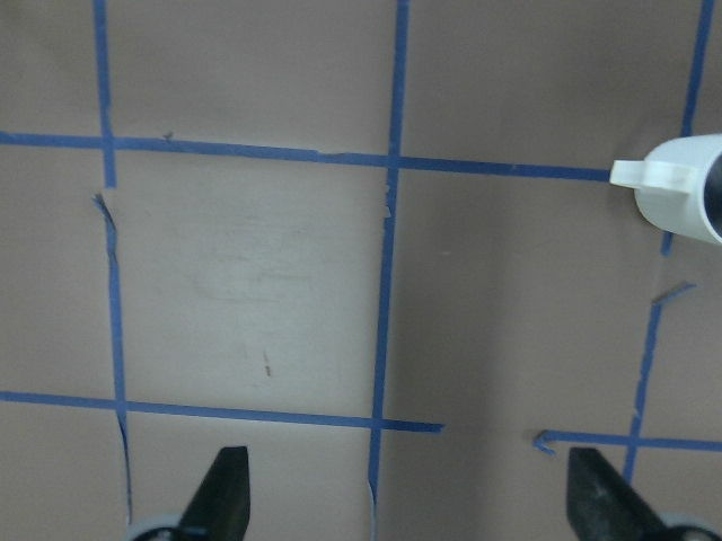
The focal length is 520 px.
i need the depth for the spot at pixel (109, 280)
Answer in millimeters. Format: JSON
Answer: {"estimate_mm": 465}
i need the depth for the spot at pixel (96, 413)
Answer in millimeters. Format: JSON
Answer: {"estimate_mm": 492}
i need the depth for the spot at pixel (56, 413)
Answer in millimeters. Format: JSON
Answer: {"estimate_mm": 493}
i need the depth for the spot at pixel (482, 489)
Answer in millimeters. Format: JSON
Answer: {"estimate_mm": 503}
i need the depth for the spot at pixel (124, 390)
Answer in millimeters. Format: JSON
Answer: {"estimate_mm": 487}
